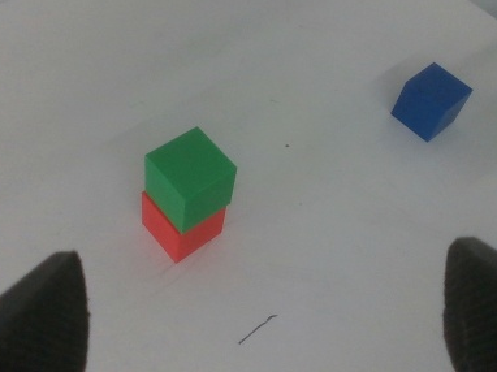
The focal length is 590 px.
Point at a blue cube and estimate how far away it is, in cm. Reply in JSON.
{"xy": [435, 94], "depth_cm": 57.9}
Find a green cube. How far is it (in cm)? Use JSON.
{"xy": [189, 169], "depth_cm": 43.9}
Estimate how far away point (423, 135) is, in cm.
60.6
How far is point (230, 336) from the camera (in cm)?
46.6
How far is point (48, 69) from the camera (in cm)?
62.9
